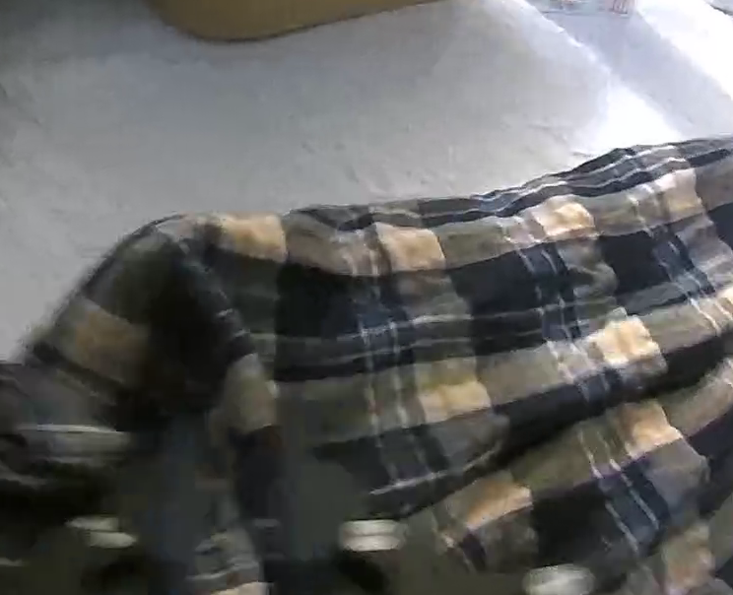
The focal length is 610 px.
Depth of pixel x=677, y=578 from the viewer?
Options: 6.5 centimetres | 11.7 centimetres

11.7 centimetres

How far away does pixel x=136, y=33 sit from the point where this was shot?
Options: 19.0 centimetres | 9.8 centimetres | 36.8 centimetres

19.0 centimetres

How far off is pixel x=202, y=295 from pixel x=136, y=33?
Options: 12.9 centimetres | 1.7 centimetres | 3.3 centimetres | 6.5 centimetres

12.9 centimetres

What distance is pixel x=142, y=353 from the camera at?
Options: 20.3 centimetres | 36.3 centimetres | 11.3 centimetres | 65.0 centimetres

11.3 centimetres

Which of pixel x=312, y=79 and pixel x=202, y=295 is at the front, depth-wise?
Options: pixel x=312, y=79 | pixel x=202, y=295

pixel x=202, y=295

pixel x=573, y=327 further than 30 centimetres from cam
Options: No | Yes

No

